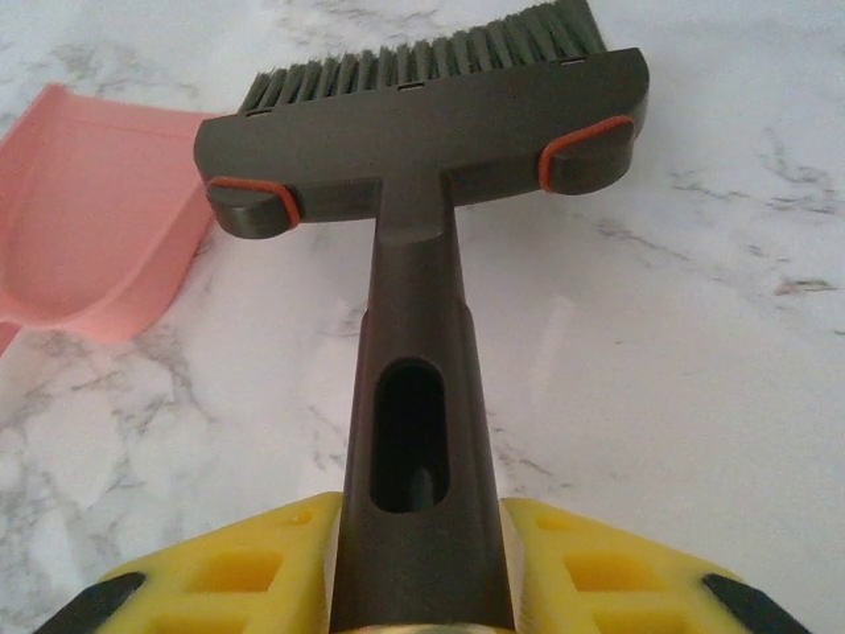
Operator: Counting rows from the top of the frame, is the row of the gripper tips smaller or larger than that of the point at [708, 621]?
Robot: smaller
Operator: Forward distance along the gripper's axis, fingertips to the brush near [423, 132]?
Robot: about 9.5 cm
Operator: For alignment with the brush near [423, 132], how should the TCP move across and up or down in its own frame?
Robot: 0.1 cm left, then 5.8 cm up
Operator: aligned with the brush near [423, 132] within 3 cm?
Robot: no
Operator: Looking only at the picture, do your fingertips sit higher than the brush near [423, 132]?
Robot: no
